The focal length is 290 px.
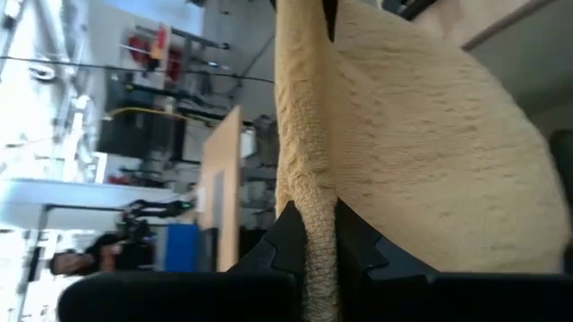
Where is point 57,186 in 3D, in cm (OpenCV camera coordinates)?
(-252.3, 24.8, 312.9)

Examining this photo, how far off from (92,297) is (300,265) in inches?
1.50

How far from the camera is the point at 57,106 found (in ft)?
11.185

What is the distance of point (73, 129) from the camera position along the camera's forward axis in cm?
344.9

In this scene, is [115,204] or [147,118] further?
[115,204]

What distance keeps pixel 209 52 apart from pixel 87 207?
2.434 metres

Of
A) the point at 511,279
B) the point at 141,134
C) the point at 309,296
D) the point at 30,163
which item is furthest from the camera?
the point at 30,163

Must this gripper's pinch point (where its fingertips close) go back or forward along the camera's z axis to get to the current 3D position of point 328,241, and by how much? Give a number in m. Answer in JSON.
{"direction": "back", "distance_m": 0.028}

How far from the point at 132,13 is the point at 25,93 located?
5.239 ft

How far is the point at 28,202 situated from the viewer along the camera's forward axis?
3.028 meters

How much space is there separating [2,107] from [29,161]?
0.611 m

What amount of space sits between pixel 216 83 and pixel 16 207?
2.505m

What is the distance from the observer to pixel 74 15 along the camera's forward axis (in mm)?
3550

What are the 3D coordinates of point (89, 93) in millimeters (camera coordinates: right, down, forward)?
(-2486, -877, 3571)

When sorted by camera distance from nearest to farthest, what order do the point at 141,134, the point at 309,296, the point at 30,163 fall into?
the point at 309,296, the point at 141,134, the point at 30,163

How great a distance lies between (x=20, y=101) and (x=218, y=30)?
2.550 metres

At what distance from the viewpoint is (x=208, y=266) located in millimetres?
1487

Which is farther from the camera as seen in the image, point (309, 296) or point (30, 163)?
point (30, 163)

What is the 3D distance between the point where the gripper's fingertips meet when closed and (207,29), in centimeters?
457.6

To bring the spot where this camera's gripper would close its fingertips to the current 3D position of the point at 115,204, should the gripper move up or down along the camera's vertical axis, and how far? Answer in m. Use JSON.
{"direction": "down", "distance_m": 0.445}

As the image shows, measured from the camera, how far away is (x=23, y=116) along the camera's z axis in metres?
3.188

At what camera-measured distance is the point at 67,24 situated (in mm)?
3509

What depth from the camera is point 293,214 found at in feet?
0.295

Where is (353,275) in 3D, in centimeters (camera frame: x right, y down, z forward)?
(1.5, 2.6, 6.7)

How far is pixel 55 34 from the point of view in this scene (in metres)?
3.450

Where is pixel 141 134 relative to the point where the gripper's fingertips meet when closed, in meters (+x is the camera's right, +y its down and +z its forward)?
(-1.250, -0.266, 2.325)

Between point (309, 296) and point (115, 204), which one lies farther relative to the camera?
point (115, 204)
